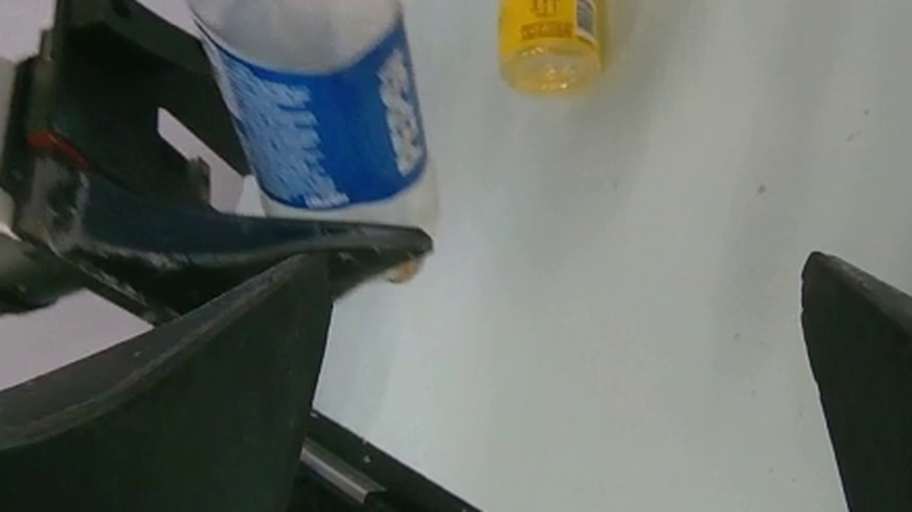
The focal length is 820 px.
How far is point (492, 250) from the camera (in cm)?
59.4
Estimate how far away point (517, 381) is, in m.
0.55
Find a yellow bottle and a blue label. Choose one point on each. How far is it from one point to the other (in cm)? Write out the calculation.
Yellow bottle: pixel (552, 23), depth ≈ 51.9 cm
Blue label: pixel (336, 138), depth ≈ 24.0 cm
Offset in the image plane ≈ 10.5 cm
Depth offset = 51.9 − 24.0 = 27.9 cm
Distance = √(offset in the image plane² + depth offset²) = √(10.5² + 27.9²) = 29.8 cm
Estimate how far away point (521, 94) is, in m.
0.61
